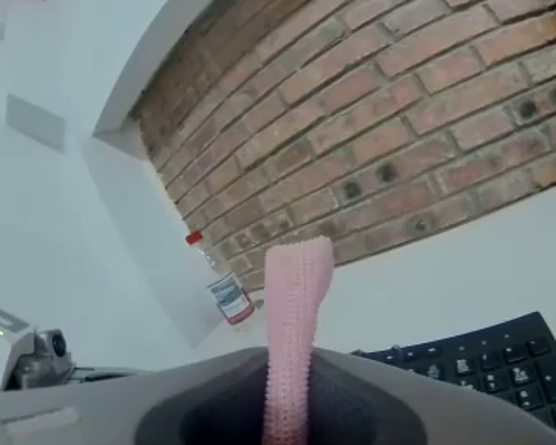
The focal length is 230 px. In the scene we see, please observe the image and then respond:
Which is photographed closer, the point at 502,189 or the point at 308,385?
the point at 308,385

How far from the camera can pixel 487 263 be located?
0.776 feet

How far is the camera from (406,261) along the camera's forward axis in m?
0.37

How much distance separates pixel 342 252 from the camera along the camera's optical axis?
1.654 ft

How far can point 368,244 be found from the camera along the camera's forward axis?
1.541 feet

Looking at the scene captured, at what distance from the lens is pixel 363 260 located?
47.8cm

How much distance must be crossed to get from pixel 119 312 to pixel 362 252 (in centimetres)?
62.2

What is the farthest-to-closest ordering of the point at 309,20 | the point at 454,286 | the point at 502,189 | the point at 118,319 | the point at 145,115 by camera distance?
1. the point at 145,115
2. the point at 118,319
3. the point at 309,20
4. the point at 502,189
5. the point at 454,286

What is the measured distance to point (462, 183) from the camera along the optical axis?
34.8 centimetres

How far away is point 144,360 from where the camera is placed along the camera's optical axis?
0.51 m

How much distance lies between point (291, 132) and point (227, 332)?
46.7cm

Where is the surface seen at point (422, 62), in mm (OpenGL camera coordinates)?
(248, 286, -321)

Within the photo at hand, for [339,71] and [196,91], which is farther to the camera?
[196,91]

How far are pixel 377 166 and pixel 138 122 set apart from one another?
75.7 centimetres

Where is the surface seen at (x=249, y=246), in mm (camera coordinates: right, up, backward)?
(-78, -65, -627)

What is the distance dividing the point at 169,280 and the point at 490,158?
815 mm

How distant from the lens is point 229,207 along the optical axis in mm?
618
